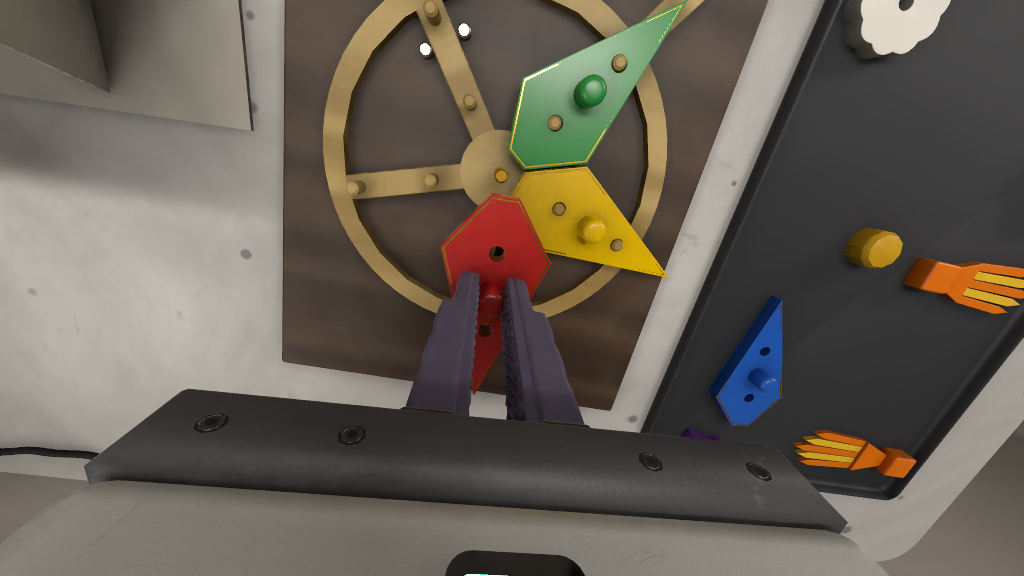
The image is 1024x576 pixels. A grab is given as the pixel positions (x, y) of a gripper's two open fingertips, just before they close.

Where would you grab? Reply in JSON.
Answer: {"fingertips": [[894, 287], [953, 260]]}

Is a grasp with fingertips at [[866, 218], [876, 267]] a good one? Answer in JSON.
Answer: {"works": true}

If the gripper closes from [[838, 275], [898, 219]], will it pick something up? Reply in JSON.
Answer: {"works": true}

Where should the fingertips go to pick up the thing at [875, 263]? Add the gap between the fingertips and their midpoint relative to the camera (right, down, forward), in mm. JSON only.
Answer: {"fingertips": [[849, 275], [884, 215]], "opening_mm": 50, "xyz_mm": [282, -33, 286]}

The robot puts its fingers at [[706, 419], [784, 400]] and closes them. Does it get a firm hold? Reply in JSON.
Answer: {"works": false, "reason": "slips"}

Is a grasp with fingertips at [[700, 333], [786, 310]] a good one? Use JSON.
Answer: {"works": false, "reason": "off_balance"}

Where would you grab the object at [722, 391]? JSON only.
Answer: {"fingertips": [[705, 376], [788, 356]]}

